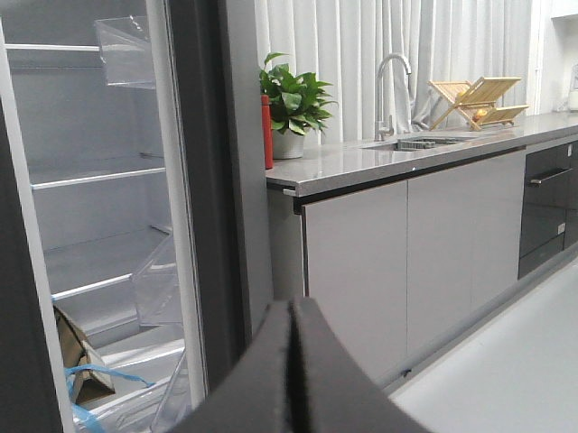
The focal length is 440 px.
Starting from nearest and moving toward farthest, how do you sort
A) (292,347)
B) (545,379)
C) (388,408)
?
(388,408) < (292,347) < (545,379)

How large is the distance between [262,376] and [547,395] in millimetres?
1880

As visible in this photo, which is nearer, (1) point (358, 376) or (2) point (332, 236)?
(1) point (358, 376)

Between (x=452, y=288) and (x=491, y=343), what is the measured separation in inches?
13.07

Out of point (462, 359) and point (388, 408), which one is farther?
point (462, 359)

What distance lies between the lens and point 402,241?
150.9 cm

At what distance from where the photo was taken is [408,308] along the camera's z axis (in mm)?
1592

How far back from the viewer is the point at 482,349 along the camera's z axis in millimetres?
1855

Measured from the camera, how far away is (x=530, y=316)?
2.10 m

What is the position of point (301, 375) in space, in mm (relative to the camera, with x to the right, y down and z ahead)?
(2, 33, 86)

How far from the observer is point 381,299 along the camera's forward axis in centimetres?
145.4

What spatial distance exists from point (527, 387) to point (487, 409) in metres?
0.22

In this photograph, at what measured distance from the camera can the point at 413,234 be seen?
1558 millimetres

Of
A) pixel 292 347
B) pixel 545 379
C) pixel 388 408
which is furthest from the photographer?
pixel 545 379

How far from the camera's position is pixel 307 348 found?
8.8cm

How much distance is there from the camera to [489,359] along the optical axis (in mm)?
1786

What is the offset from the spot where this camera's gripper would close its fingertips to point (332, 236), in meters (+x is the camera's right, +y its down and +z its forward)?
(0.115, 0.053, 1.145)

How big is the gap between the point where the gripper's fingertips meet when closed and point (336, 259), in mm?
1172

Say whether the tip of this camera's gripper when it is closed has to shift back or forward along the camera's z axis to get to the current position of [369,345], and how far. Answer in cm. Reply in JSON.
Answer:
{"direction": "forward", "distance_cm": 132.3}

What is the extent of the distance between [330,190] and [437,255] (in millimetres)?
643

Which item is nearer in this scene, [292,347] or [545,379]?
[292,347]

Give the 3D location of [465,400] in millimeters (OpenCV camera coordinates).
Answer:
(606, 676, 1563)

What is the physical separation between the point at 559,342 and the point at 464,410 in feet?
2.22

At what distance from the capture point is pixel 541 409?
59.94 inches

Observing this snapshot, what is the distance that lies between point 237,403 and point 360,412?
19mm

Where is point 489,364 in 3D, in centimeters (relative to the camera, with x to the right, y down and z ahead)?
(77.3, 62.1, 175.5)
